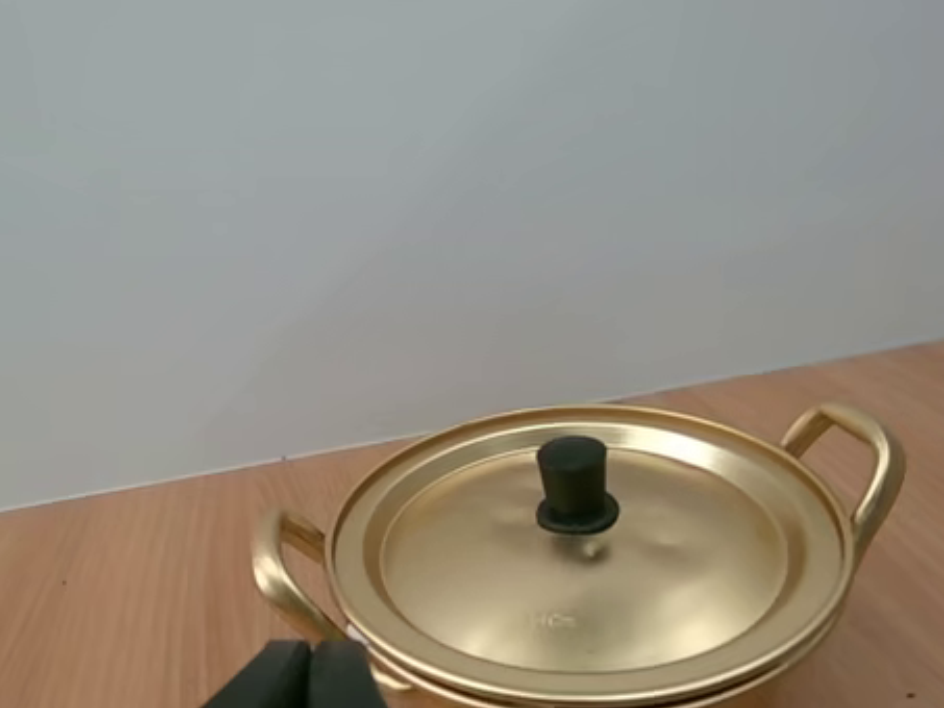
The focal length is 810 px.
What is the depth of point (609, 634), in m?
0.228
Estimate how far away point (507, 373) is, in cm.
50.0
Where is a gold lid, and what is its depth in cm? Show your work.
Pixel: (724, 563)
Opposite edges: (332, 530), (849, 582)
Size in the image = √((849 − 332)² + (582 − 530)²) = 520 px
Physical size ≈ 16.5 cm
Distance from the camera = focal length × physical size ÷ size in the image = 810 × 16.5 ÷ 520 = 25.7 cm
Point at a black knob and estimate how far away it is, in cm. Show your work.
Pixel: (576, 507)
Opposite edges: (577, 436), (577, 534)
Size in the image = 534 − 436 = 98 px
Physical size ≈ 3.2 cm
Distance from the camera = focal length × physical size ÷ size in the image = 810 × 3.2 ÷ 98 = 26.4 cm
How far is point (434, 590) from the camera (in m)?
0.259
